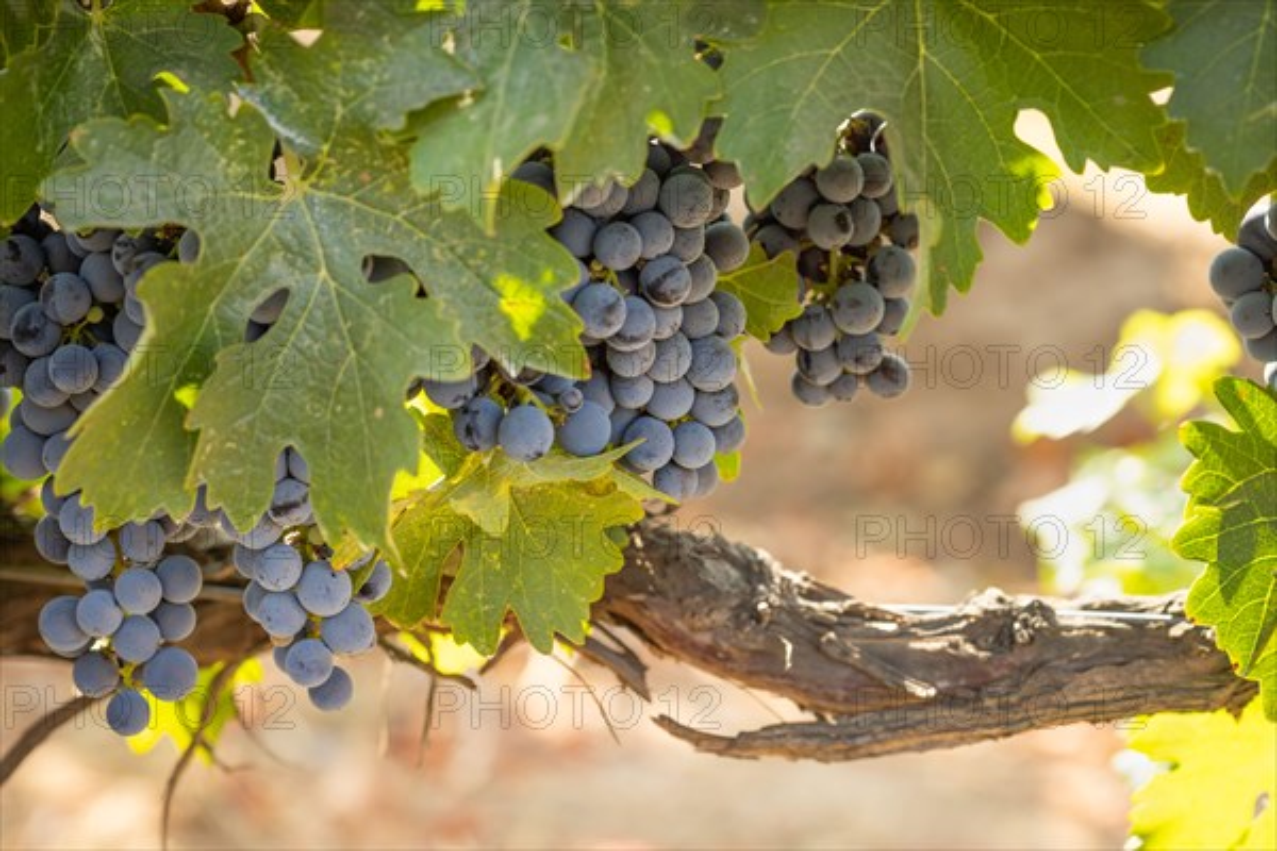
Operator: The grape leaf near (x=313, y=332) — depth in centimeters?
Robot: Roughly 61.7cm from the viewpoint.
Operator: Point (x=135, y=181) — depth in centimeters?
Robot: Roughly 60.7cm from the viewpoint.
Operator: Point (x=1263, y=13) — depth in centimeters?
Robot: Roughly 61.6cm from the viewpoint.
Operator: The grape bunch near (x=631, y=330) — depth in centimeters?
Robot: Roughly 65.5cm from the viewpoint.
